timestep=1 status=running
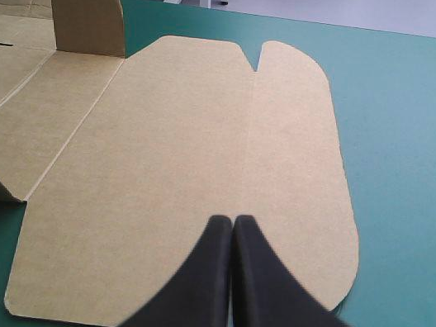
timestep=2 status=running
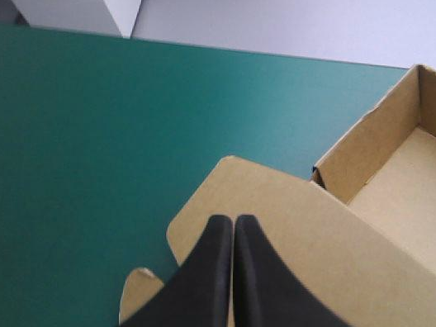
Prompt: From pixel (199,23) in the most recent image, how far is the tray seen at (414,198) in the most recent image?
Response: Roughly 203.9 centimeters.

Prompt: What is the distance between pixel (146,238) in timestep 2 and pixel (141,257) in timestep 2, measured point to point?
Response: ~2.4 centimeters

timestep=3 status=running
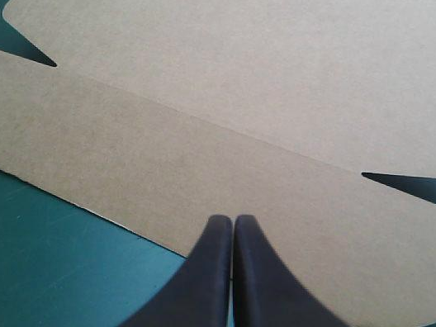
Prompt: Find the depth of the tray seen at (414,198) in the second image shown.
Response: 49.7 centimeters.

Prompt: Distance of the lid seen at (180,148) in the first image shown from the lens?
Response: Somewhere near 41.4 centimeters.

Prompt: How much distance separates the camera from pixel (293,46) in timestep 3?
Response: It's about 33.7 centimeters away.

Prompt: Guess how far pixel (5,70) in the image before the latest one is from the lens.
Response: Roughly 74.4 centimeters from the viewpoint.

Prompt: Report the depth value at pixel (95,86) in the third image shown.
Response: About 35.4 centimeters from the camera.

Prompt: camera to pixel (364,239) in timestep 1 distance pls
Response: 34.5 centimeters from the camera.

